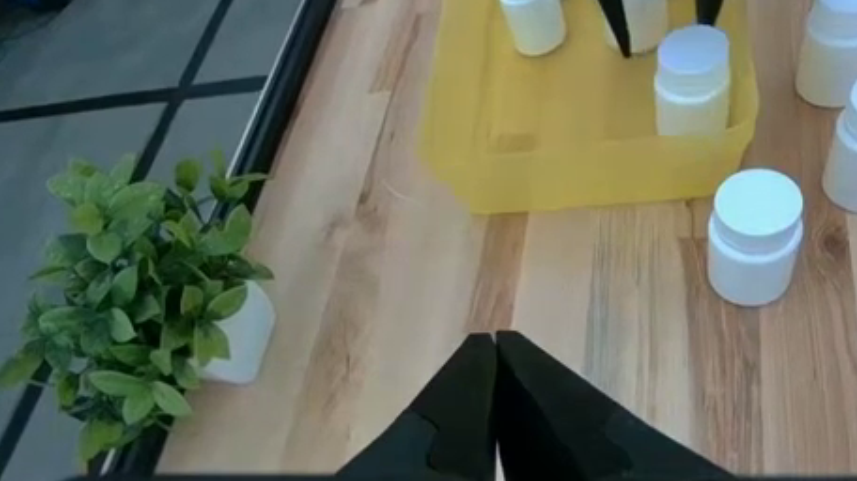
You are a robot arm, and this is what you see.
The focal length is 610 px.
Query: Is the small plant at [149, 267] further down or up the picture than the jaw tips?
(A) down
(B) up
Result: (B) up
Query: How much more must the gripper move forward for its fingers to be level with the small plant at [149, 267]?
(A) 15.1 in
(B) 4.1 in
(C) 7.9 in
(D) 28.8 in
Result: (C) 7.9 in
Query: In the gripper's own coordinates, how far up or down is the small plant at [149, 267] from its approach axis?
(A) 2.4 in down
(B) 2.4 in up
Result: (A) 2.4 in down
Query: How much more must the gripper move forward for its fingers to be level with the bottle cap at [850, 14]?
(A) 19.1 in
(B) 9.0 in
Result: (B) 9.0 in
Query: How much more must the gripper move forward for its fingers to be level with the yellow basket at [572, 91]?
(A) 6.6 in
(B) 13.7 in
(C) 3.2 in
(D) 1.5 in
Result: (B) 13.7 in
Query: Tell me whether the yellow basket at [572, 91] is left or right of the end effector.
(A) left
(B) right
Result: (B) right
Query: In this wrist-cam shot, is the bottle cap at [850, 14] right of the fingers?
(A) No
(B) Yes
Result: (B) Yes
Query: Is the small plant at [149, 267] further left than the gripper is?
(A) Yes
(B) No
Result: (A) Yes
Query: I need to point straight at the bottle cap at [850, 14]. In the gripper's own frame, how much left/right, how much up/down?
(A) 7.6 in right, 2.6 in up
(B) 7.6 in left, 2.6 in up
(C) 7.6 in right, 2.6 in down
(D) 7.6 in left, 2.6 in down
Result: (A) 7.6 in right, 2.6 in up
